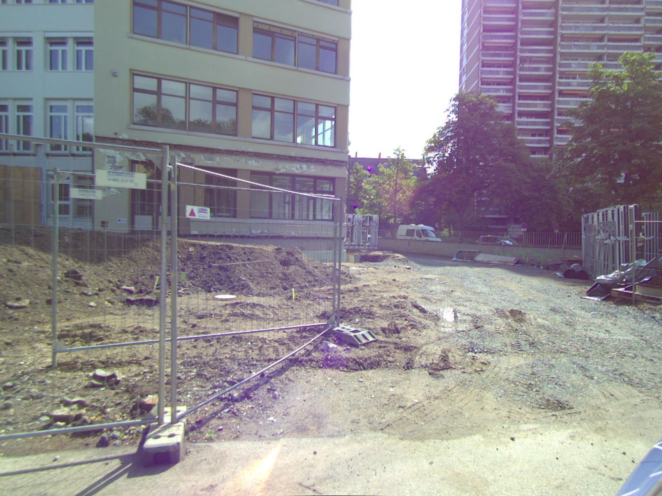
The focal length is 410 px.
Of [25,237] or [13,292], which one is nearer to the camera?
[13,292]

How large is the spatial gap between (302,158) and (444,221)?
47.9m

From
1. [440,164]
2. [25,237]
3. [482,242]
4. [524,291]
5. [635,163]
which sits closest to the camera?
[25,237]

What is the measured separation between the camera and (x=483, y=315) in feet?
27.6

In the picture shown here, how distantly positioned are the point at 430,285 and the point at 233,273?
6008 mm

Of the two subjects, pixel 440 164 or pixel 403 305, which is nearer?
pixel 403 305

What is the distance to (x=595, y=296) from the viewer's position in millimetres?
10793

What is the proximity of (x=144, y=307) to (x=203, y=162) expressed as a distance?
15.1 meters

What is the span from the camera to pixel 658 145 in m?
20.7

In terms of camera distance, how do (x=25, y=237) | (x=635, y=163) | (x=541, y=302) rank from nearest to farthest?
(x=25, y=237) → (x=541, y=302) → (x=635, y=163)

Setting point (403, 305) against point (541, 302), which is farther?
point (541, 302)

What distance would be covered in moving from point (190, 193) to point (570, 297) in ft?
57.5

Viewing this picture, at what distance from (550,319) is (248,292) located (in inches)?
247

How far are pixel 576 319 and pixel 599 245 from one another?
9.40 metres

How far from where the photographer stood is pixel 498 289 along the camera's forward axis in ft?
40.2

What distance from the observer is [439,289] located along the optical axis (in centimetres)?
1179

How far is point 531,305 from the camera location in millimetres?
9361

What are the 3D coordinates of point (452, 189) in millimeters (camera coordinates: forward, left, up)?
(31315, -9300, 4340)

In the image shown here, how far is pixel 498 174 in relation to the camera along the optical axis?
1189 inches

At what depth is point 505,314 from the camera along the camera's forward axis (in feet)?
26.7

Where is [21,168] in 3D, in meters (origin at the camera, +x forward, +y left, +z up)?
(25.30, 18.84, 4.65)

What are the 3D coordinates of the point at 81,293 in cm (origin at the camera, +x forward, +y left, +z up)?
(714, 429, -76)

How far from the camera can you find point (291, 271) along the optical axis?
1187cm
